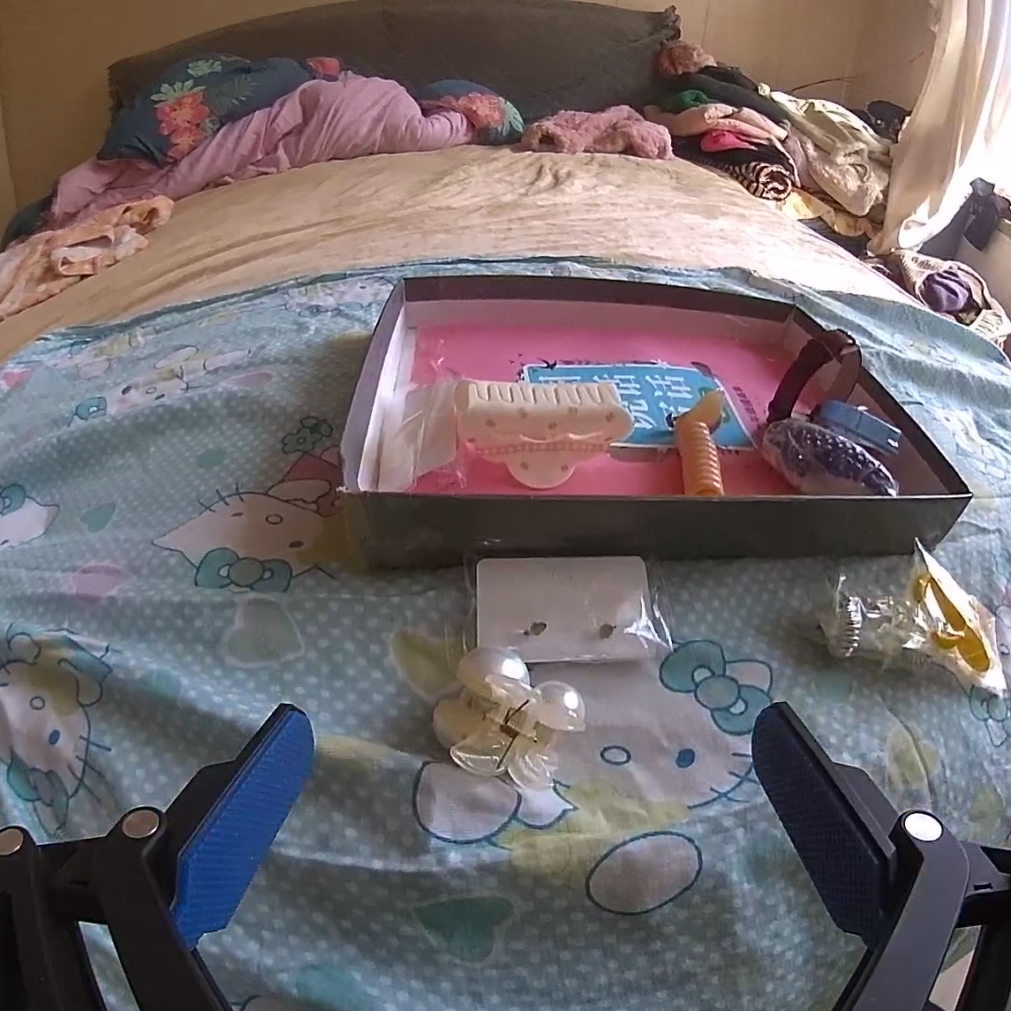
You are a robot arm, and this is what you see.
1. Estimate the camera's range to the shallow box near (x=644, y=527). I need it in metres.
The depth is 0.201 metres.
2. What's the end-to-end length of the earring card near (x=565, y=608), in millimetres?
I make the earring card near (x=565, y=608) about 64 millimetres.
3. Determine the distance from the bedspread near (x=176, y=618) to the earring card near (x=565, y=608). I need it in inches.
Roughly 5.9 inches in a straight line.
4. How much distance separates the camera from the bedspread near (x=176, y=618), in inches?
I'd say 7.0 inches.
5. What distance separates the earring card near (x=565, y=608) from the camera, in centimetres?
Roughly 19.4 centimetres.
